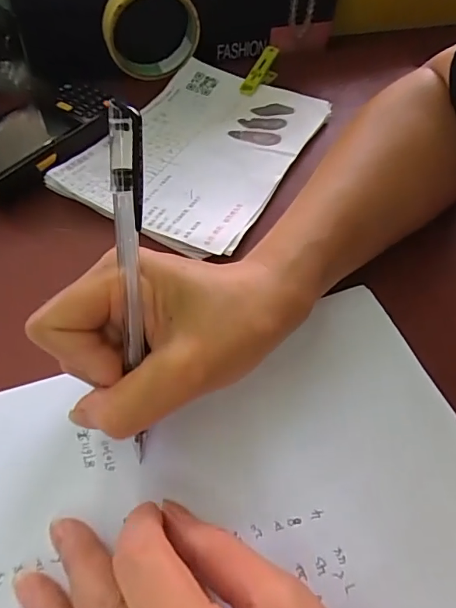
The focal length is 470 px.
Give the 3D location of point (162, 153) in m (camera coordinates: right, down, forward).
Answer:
(-0.053, -0.125, 0.374)

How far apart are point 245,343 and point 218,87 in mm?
315

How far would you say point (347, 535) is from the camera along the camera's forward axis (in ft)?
0.72

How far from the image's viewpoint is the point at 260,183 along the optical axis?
0.35m

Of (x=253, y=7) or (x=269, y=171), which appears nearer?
(x=269, y=171)

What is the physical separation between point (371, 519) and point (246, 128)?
30.7cm

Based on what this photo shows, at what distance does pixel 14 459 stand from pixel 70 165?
21.4 cm

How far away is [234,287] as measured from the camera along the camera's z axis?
22.0cm

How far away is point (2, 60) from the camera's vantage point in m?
0.41

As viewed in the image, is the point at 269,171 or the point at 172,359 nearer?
the point at 172,359

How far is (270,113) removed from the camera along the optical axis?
0.41m

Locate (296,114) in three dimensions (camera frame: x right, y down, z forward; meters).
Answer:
(0.061, -0.170, 0.406)

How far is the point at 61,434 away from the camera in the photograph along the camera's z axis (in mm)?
241

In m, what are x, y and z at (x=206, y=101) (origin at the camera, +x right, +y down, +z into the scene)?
(-0.020, -0.190, 0.423)

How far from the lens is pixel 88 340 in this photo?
19.7 cm

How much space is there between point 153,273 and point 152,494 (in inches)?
4.14

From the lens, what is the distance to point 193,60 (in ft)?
1.43

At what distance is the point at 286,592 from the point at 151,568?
53 mm

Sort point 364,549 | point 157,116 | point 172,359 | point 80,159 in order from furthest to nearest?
point 157,116, point 80,159, point 364,549, point 172,359

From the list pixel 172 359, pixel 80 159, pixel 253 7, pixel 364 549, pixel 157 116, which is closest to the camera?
pixel 172 359

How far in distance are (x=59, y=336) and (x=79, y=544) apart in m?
0.09

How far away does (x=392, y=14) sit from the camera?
0.53m

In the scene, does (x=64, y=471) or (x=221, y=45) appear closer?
(x=64, y=471)
